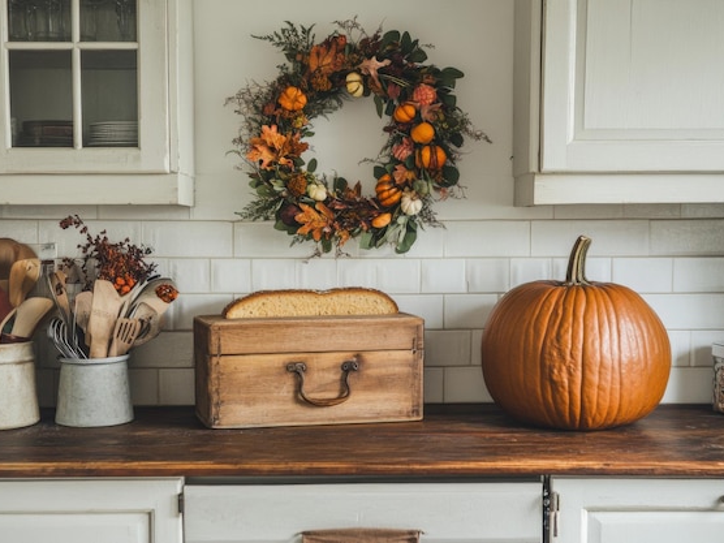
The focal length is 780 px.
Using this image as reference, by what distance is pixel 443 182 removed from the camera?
6.79ft

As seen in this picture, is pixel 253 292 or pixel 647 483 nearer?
pixel 647 483

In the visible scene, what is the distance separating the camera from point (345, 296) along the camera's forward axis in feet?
6.46

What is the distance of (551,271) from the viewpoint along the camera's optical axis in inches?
84.5

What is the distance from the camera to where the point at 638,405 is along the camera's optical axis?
1812mm

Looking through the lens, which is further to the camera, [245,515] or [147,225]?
[147,225]

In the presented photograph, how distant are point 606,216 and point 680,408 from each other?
55cm

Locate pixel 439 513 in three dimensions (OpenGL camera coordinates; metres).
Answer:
(0.16, -0.49, -1.57)

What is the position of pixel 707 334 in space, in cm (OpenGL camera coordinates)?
(96, -17, -217)

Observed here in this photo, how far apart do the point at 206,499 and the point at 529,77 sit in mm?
1204

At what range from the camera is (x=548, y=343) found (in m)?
1.78

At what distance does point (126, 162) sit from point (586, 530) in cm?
128

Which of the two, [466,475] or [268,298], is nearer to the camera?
[466,475]

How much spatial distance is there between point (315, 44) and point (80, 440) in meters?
1.16

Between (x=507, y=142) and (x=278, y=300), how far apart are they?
0.75 m

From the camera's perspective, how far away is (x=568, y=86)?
178 cm

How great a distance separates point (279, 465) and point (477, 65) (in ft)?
3.90

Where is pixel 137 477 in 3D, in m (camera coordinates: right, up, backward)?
(-0.45, -0.41, -1.53)

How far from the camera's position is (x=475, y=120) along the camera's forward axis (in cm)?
210

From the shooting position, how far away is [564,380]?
1770 mm

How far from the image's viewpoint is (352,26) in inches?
81.2
